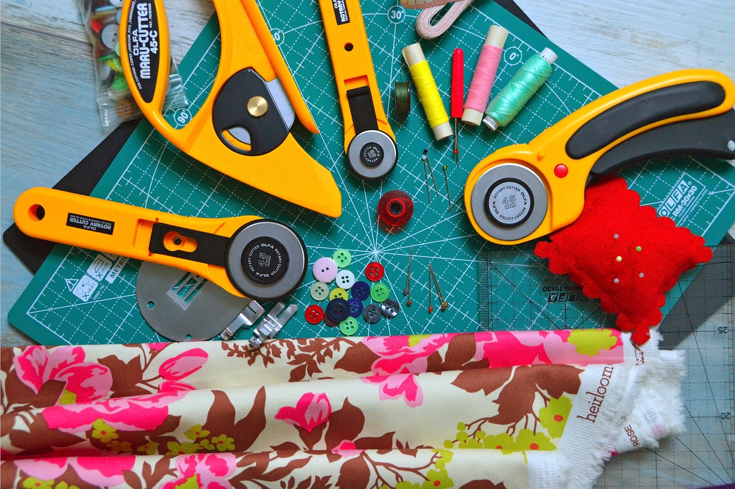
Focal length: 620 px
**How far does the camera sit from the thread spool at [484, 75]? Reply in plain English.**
Along the camera's viewing axis, the thread spool at [484, 75] is 13.9 in out.

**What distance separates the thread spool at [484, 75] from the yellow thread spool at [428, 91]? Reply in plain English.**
distance from the thread spool at [484, 75] to the yellow thread spool at [428, 91] is roughly 1.3 in

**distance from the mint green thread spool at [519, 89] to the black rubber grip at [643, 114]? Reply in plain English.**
The Euclidean distance from the mint green thread spool at [519, 89] to the black rubber grip at [643, 114] measures 2.7 in.

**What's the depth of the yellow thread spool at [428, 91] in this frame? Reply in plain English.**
From the lens, the yellow thread spool at [428, 91] is about 13.9 in away.

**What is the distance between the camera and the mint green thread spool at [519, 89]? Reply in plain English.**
In this image, the depth of the mint green thread spool at [519, 89] is roughly 13.9 in.

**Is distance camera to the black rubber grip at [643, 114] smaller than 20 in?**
yes

